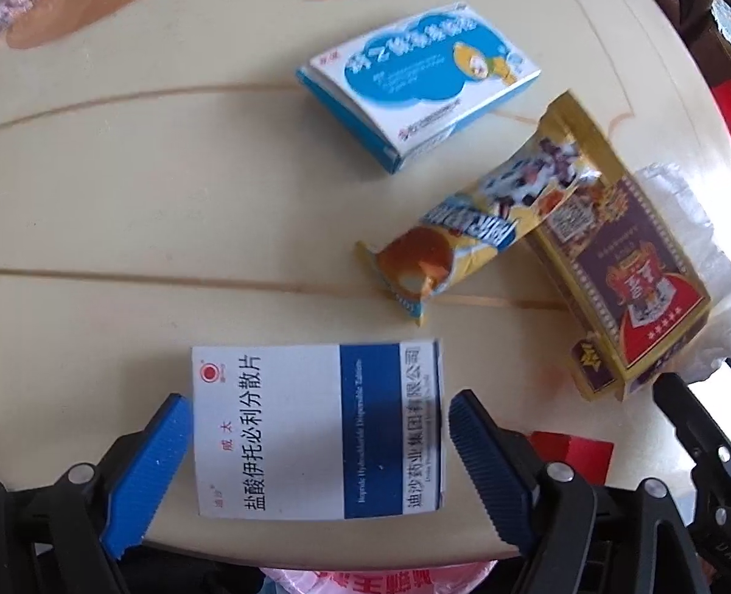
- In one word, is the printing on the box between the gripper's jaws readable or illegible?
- Readable
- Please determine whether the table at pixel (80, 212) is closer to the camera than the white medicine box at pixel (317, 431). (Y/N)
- N.
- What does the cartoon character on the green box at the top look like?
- That box is blue and white, not green; its character is yellow.
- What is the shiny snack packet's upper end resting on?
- The purple and gold box
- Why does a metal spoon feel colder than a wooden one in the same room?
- Metal conducts heat away from your hand faster than wood does.
